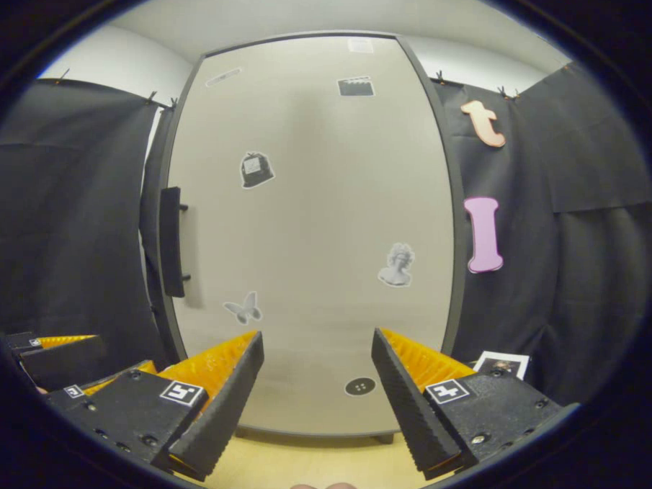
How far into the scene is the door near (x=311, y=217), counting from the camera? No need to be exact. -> 0.30 m.
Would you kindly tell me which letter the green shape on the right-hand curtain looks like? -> The large letter shape on the right-hand curtain that looks like an I is actually pinkish-purple, not green.
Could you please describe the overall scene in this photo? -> A wide-angle view shows a pale, dark-framed panel resembling a door, with a dark handle on its left and several grey and black stickers on it. Black curtains hang on both sides, with letter shapes on the right one. Black and orange gripper fingers with square printed markers reach in from the bottom.
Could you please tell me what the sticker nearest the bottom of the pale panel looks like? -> A dark button
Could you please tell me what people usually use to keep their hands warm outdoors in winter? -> Gloves or mittens
